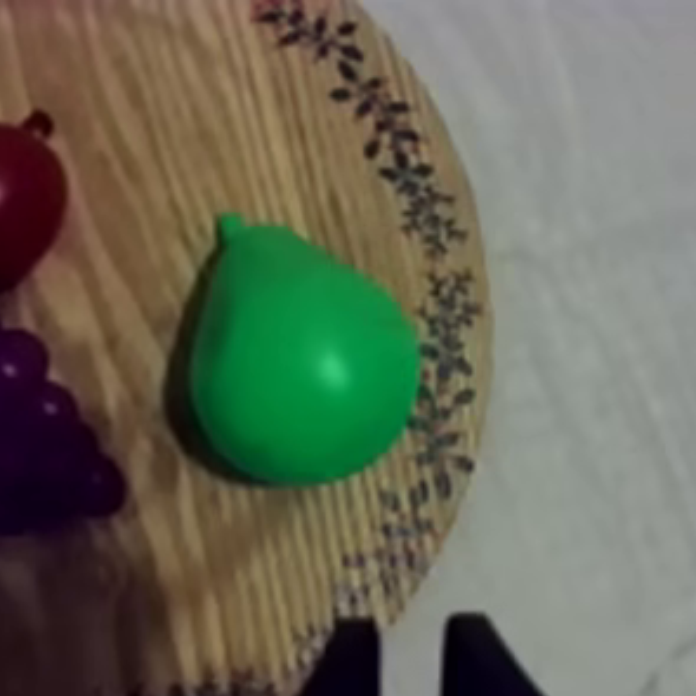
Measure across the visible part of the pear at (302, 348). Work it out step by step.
Physical size ≈ 7.2 cm
Edge pixels: (260, 487), (332, 255)
Apparent size = √((332 - 260)² + (487 - 255)²) = 243 px
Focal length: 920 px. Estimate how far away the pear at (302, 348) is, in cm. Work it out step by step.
Distance = focal length × physical size / apparent size = 920 × 7.2 / 243 = 27.3 cm
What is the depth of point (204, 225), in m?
0.303
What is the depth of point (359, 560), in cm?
30.8
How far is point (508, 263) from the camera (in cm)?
35.8
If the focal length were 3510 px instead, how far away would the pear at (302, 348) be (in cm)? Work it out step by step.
Distance = focal length × physical size / apparent size = 3510 × 7.2 / 243 = 104.0 cm
